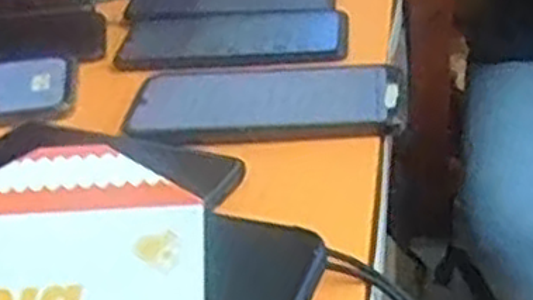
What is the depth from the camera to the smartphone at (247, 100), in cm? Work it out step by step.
Edges: (129, 111), (404, 99)
Actual size parallel to the image plane ~ 17.3 cm
Apparent size = sqrt((404 - 129)**2 + (111 - 99)**2) = 275 px
Focal length ~ 890 px
Distance = focal length * actual size / apparent size = 890 * 17.3 / 275 = 56.0 cm
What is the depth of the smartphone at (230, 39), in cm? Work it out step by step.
Edges: (122, 45), (348, 35)
Actual size parallel to the image plane ~ 16.7 cm
Apparent size = sqrt((348 - 122)**2 + (45 - 35)**2) = 226 px
Distance = focal length * actual size / apparent size = 890 * 16.7 / 226 = 65.8 cm
